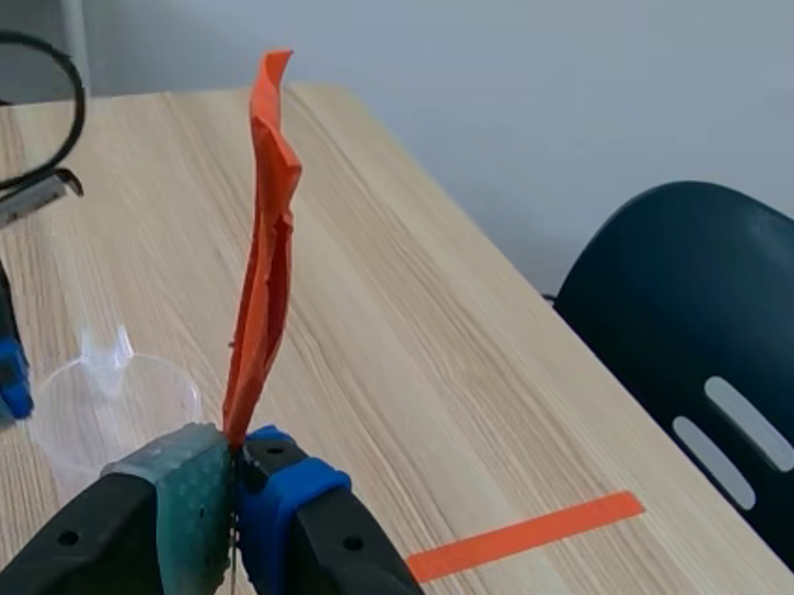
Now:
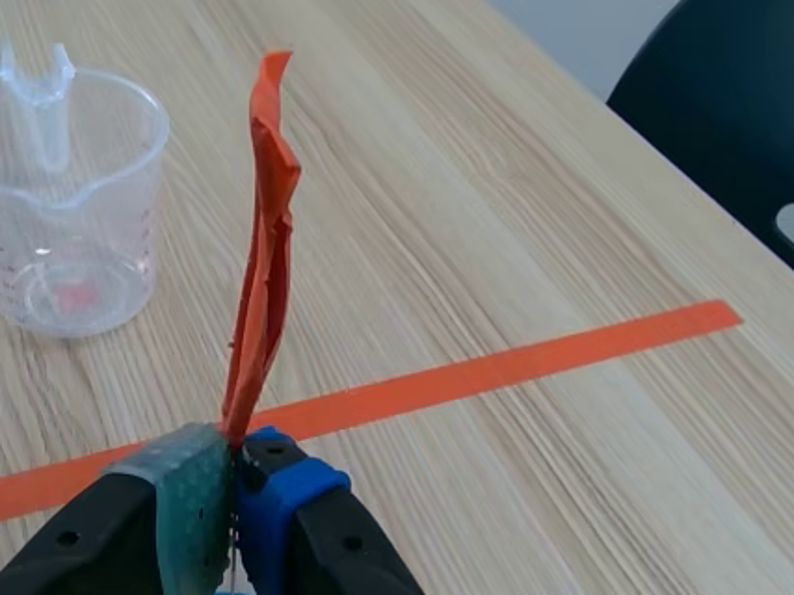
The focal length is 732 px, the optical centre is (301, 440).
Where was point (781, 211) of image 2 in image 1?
[708, 381]
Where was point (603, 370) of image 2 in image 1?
[528, 558]
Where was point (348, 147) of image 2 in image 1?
[338, 359]
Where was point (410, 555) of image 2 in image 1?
out of view
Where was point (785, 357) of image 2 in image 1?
[675, 542]
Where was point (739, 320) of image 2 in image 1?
[641, 509]
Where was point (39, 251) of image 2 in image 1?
hidden
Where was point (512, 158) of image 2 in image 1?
[470, 363]
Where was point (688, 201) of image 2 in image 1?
[611, 399]
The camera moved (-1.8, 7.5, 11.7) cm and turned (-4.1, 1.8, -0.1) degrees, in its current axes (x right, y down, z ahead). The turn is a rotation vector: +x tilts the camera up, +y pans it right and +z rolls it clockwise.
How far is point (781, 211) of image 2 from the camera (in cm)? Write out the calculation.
Match in image 1: (708, 381)
Lens distortion: too large to triangulate
Estimated depth ≈ 55.7 cm
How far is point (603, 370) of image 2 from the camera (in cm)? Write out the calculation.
Match in image 1: (528, 558)
Lens distortion: small
With the camera's turn undone = (528, 558) rotated by (4.1, -1.8, 0.1) degrees = (501, 504)
Shift in y = 504 - 370 = 134 px
Pixels from centre = 504 - 440 = 64 px
Depth = (focal length × move down - pixels from centre × move ahead) / shift = (732 × 7.5 - 64 × 11.7) / 134 = (5490 - 748.8) / 134 = 4741.2 / 134 = 35.4 cm
